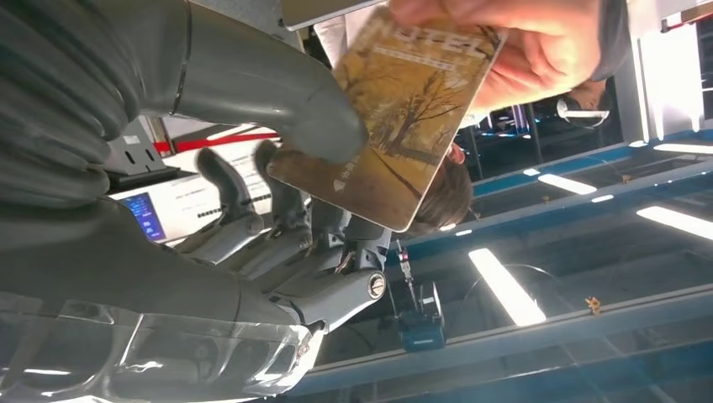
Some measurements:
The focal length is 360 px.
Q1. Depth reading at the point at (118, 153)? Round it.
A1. approximately 4 feet

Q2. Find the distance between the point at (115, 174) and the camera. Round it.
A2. approximately 4 feet

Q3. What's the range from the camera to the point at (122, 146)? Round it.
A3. approximately 4 feet

